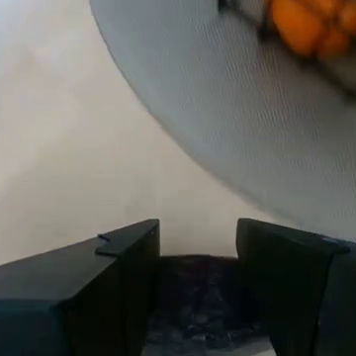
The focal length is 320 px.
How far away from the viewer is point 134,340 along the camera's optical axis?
0.072 m

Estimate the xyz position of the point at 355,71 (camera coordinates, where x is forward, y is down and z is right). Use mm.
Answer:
(176, -57, 95)

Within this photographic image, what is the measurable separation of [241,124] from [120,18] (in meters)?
0.090

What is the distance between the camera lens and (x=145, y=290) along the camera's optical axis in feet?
0.274

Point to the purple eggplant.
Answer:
(198, 295)

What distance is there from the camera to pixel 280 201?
16.3cm

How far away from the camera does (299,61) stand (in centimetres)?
17.7

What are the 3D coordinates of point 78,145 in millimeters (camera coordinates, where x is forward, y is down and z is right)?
(159, -16, -50)

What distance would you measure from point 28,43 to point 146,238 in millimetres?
146

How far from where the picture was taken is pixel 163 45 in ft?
0.576

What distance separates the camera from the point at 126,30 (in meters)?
0.176

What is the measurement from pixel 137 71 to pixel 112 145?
0.145 ft

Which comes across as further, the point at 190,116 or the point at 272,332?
the point at 190,116

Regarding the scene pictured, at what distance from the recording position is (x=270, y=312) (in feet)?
0.283

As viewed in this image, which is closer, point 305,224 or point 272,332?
point 272,332

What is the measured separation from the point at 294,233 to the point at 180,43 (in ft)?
0.431

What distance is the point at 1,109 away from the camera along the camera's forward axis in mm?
159
